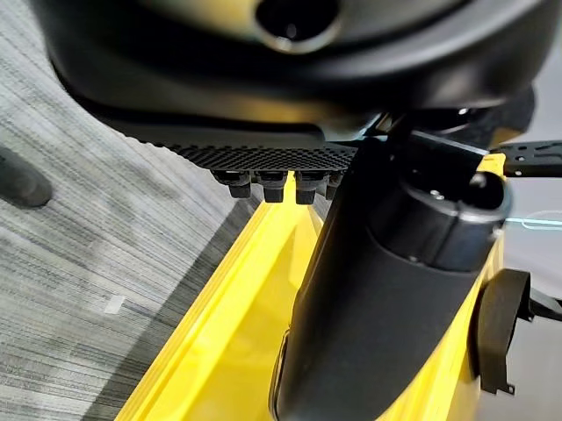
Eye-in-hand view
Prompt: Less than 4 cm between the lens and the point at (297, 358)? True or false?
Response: False

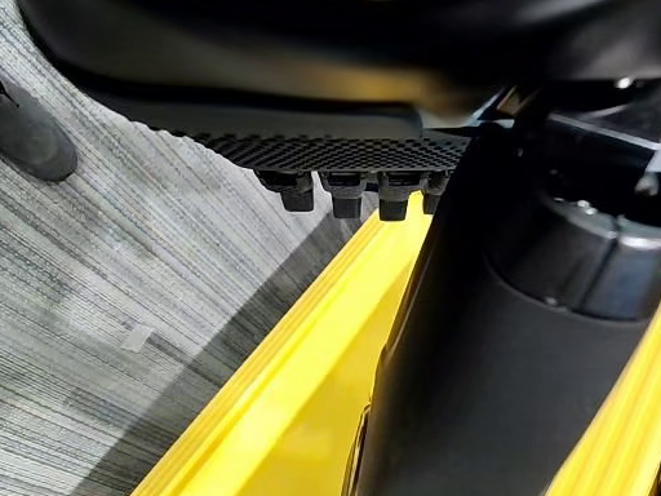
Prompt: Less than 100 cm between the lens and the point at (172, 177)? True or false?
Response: True

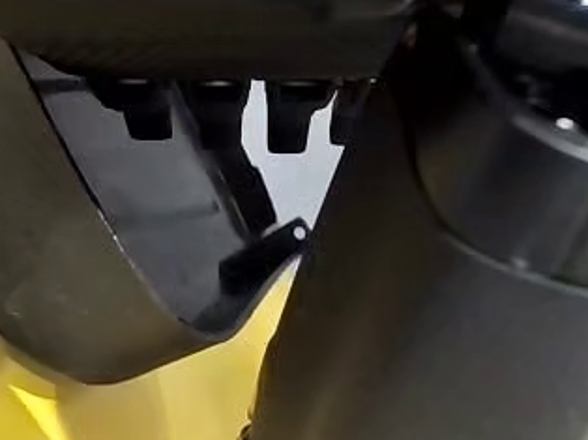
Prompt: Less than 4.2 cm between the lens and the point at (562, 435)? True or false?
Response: False

